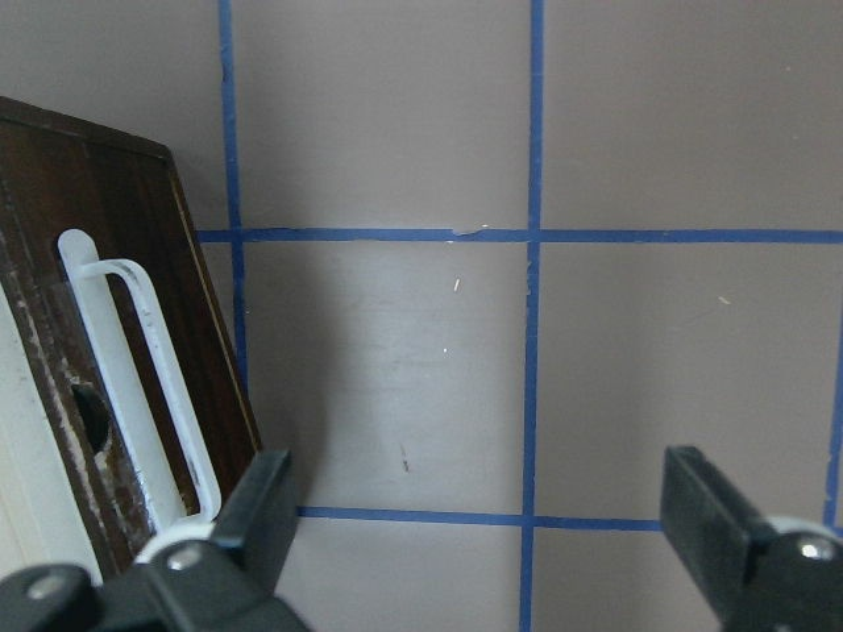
**Question:** What is the lateral distance, with direction, from the gripper tips to the white bar handle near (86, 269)? Answer in cm.
**Answer:** 20.4 to the left

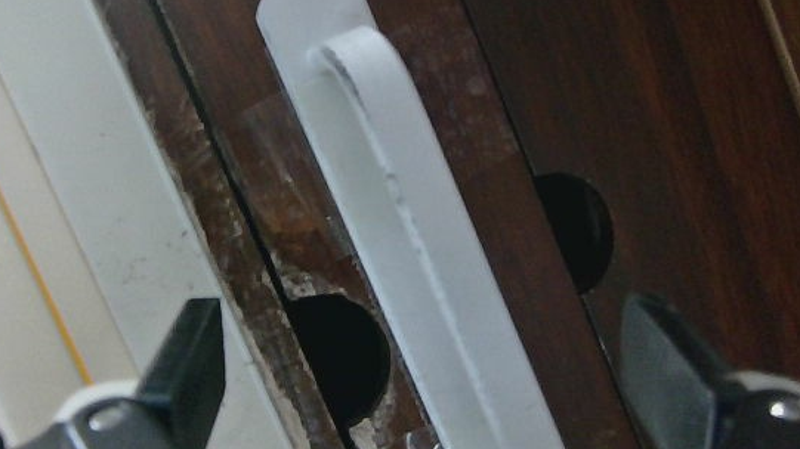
**Question:** What is the lateral distance, with direction, from the gripper tips to the white bar handle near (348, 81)? Answer in cm.
**Answer:** 1.7 to the left

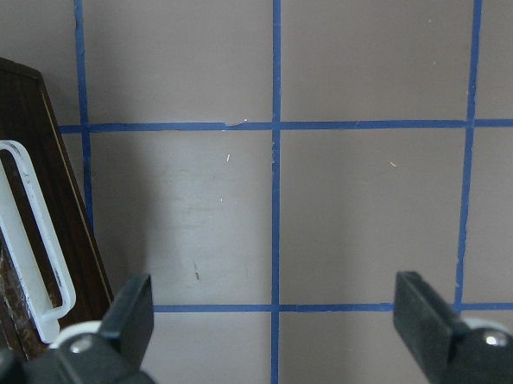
**Question:** What is the lateral distance, with direction, from the gripper tips to the white bar handle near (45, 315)? Answer in cm.
**Answer:** 19.0 to the left

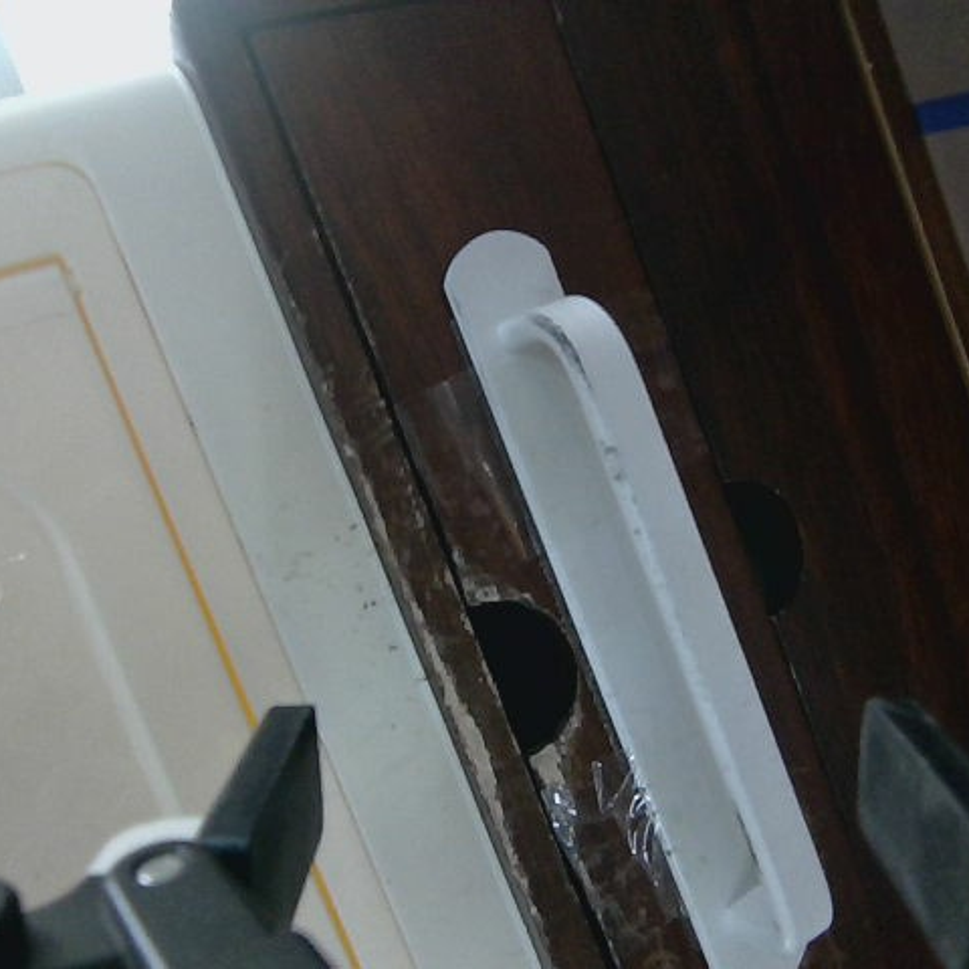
**Question:** What is the lateral distance, with direction, from the gripper tips to the white bar handle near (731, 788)? Answer in cm.
**Answer:** 3.4 to the right

